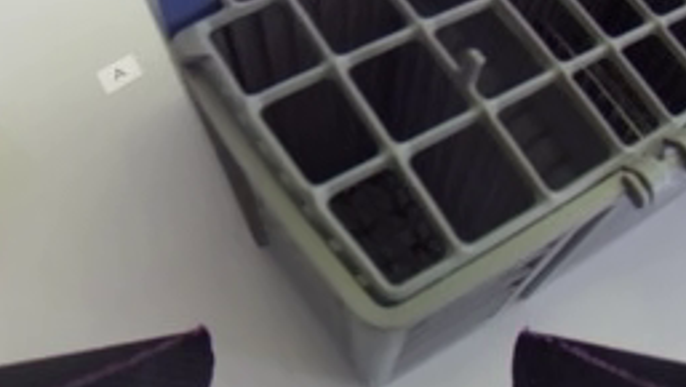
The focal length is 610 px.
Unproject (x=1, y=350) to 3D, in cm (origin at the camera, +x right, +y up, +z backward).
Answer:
(-13.1, -6.0, -19.9)

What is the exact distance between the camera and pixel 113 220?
0.724 feet

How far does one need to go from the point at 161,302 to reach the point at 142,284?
0.010m

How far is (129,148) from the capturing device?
23.4 cm

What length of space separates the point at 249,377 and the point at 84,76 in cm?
15.2

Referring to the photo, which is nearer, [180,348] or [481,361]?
[180,348]

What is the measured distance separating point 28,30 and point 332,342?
0.211 m

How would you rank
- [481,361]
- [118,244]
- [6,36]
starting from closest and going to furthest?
1. [481,361]
2. [118,244]
3. [6,36]

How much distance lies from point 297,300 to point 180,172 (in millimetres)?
69

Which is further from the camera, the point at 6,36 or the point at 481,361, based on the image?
the point at 6,36

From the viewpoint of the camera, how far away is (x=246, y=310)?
206mm

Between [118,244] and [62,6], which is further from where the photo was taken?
[62,6]

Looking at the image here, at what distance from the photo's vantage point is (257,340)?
20.1cm

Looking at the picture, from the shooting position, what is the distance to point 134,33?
0.851 ft

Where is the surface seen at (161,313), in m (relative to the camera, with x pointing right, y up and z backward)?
(-0.065, -0.042, -0.205)

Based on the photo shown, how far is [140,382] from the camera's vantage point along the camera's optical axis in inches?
3.35

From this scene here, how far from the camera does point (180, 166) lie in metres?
0.230

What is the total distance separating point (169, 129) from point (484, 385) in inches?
6.10

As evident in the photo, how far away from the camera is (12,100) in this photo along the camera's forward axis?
247 mm

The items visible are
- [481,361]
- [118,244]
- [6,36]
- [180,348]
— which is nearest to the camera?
[180,348]

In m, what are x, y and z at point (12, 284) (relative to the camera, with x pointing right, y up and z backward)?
(-0.130, -0.035, -0.210)

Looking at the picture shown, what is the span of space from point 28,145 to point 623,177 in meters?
0.230

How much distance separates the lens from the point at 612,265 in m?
0.209
